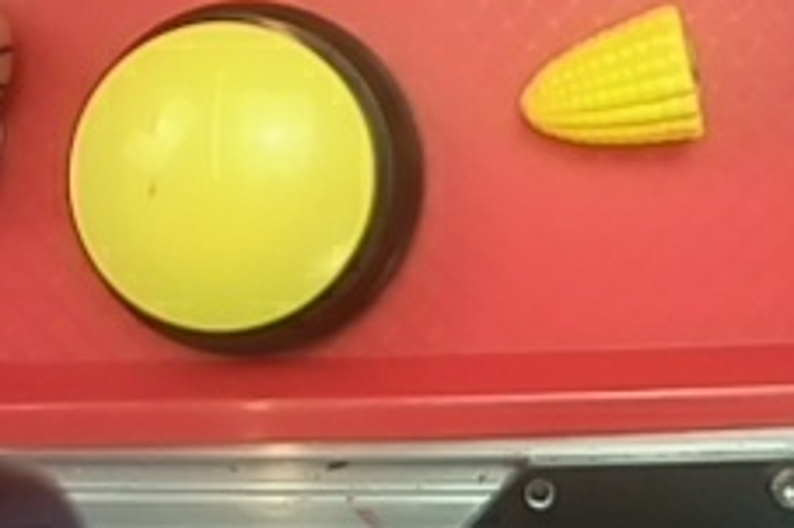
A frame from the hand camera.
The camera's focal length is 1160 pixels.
If a printer prints this photo starting from its top edge, which of the corn or the yellow button at pixel [218, 173] gets printed first? the corn
If this photo were flipped vertically, top to bottom, would the yellow button at pixel [218, 173] be on the right or left side of the corn? left
In a swap of the corn and the yellow button at pixel [218, 173], is the yellow button at pixel [218, 173]'s trip across the image toward the left or right? right
